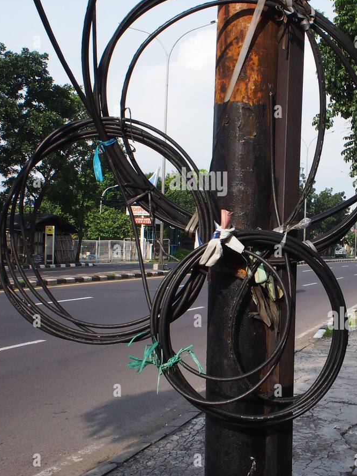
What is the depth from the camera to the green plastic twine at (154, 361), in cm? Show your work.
Edge pixels: (134, 370), (192, 345)
True span across the view ≈ 21.4 cm
Apparent span = √((192 − 134)² + (370 − 345)²) = 63 px
Focal length ≈ 600 px
Distance from the camera = focal length × true span ÷ apparent span = 600 × 21.4 ÷ 63 = 203.8 cm
